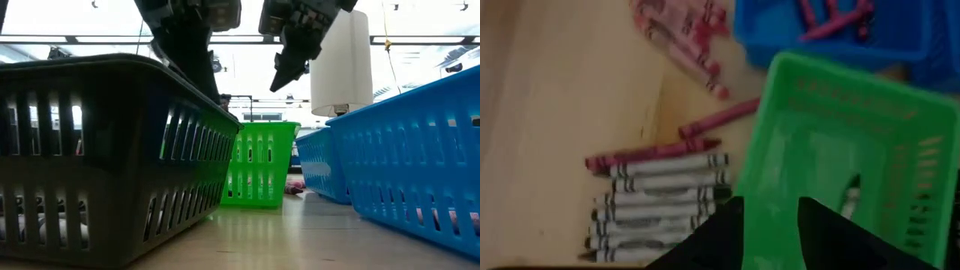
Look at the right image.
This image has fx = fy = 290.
How far does the hand have to reach forward to get level with the green tray at [852, 150]? Say it as you would aloud. Answer: ten centimetres
Do we move right or left to line up with the green tray at [852, 150]? Answer: right
